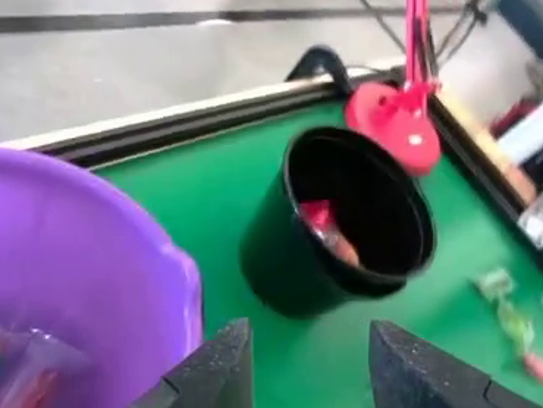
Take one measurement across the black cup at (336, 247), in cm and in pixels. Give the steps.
Actual size ≈ 16.0 cm
Edges: (303, 315), (384, 152)
Size in pixels = √((384 - 303)² + (315 - 152)²) = 182 px
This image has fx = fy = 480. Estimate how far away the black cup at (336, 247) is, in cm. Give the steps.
Distance = focal length × actual size / size in pixels = 480 × 16.0 / 182 = 42.2 cm
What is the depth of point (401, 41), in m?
2.950
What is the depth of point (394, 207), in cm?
43.3
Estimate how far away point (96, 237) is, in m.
0.253
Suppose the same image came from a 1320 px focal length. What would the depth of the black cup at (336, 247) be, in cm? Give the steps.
Distance = focal length × actual size / size in pixels = 1320 × 16.0 / 182 = 116.0 cm
